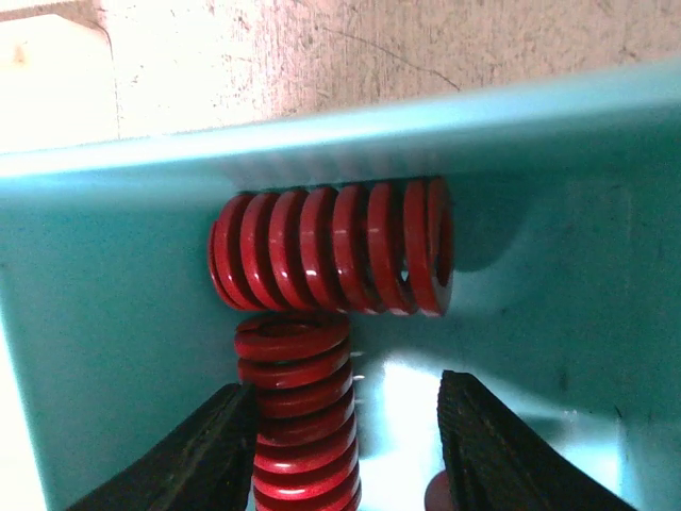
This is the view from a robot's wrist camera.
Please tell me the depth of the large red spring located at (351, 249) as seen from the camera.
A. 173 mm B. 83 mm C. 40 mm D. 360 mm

B

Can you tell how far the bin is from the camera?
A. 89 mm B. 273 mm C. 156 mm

A

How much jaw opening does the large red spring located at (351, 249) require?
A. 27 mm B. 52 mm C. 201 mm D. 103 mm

A

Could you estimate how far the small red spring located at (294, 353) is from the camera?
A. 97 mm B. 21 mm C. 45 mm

A

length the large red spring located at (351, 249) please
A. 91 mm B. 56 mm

B

